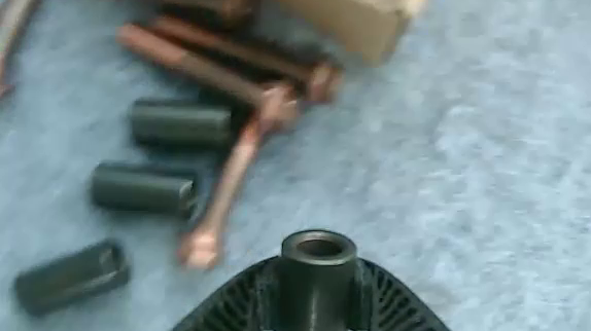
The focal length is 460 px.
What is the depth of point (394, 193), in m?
0.186
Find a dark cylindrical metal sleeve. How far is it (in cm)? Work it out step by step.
Position in the image: (316, 264)
Edge pixels: (279, 303), (348, 312)
Apparent span = √((348 - 279)² + (312 - 303)²) = 70 px
Real span ≈ 1.7 cm
Depth = focal length · real span / apparent span = 460 · 1.7 / 70 = 11.2 cm
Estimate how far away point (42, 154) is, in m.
0.178
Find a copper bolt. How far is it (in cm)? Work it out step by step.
Position in the image: (321, 79)
Edge pixels: (184, 20), (336, 89)
Apparent span = √((336 - 184)² + (89 - 20)²) = 167 px
Real span ≈ 6.4 cm
Depth = focal length · real span / apparent span = 460 · 6.4 / 167 = 17.6 cm
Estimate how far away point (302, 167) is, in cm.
18.4
